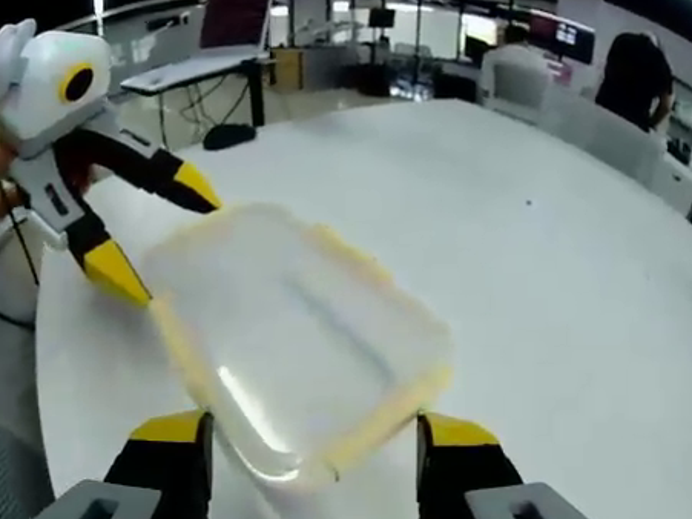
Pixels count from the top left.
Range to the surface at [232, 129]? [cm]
52.9 cm
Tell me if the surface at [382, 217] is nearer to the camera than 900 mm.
yes
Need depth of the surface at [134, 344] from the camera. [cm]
20.4 cm
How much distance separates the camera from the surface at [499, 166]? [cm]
50.7 cm
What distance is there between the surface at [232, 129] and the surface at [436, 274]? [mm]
449 mm
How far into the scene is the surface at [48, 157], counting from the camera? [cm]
12.9 cm
